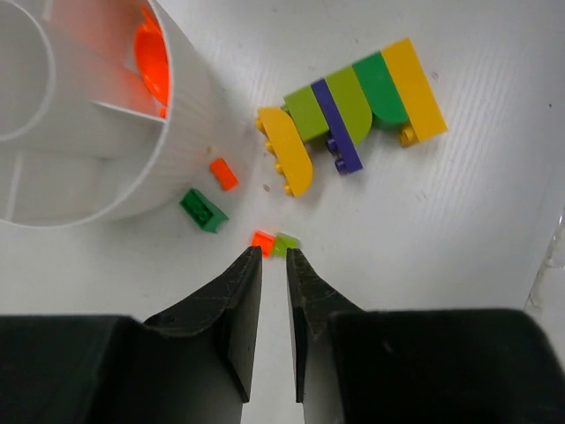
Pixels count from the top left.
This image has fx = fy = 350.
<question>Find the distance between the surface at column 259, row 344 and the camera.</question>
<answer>0.271m.</answer>
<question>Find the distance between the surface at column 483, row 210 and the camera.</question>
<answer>0.245m.</answer>
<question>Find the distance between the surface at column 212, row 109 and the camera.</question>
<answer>0.254m.</answer>
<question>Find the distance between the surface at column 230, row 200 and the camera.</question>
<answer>0.264m.</answer>
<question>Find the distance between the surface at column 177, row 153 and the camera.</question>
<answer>0.192m.</answer>
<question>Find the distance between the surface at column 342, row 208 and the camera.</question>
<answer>0.256m.</answer>
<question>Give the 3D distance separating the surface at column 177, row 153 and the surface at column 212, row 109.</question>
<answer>0.076m.</answer>
